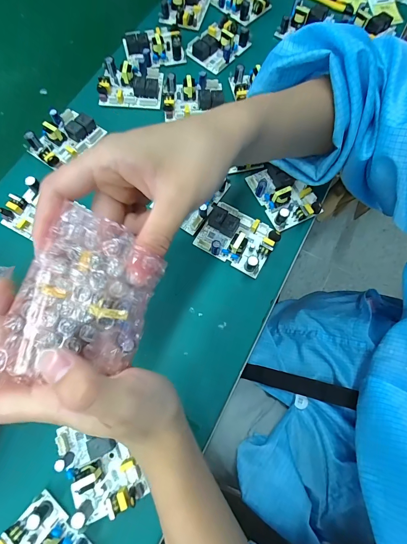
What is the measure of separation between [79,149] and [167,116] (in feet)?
0.39

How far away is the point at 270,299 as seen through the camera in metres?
0.32

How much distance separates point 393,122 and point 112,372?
0.30m

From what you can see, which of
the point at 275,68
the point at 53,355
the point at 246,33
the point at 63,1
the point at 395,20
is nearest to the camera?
the point at 53,355

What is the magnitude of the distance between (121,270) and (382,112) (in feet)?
0.89

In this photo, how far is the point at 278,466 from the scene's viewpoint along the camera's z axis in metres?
0.36

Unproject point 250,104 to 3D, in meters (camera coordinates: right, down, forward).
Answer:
(0.032, -0.115, 0.200)

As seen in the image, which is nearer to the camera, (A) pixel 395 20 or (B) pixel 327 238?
(A) pixel 395 20

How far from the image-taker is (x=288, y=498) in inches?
14.07

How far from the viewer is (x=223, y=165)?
192 millimetres

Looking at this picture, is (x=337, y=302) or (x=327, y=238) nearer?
(x=337, y=302)

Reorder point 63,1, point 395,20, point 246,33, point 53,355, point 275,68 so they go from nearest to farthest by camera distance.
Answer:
point 53,355 → point 275,68 → point 246,33 → point 395,20 → point 63,1

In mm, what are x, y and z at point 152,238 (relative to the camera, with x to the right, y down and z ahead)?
(-30, -20, 177)

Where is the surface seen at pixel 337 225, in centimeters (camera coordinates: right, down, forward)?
(57.1, -19.9, 126.2)

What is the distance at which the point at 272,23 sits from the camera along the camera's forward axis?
1.456 ft

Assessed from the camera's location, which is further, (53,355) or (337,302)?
(337,302)

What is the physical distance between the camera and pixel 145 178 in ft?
0.58

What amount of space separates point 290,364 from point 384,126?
32.6 cm

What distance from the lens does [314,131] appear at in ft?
0.87

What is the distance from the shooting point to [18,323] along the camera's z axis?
16.6cm

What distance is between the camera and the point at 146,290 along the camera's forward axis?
0.18 m

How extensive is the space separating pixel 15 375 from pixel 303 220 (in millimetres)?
300

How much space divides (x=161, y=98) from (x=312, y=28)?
187 mm
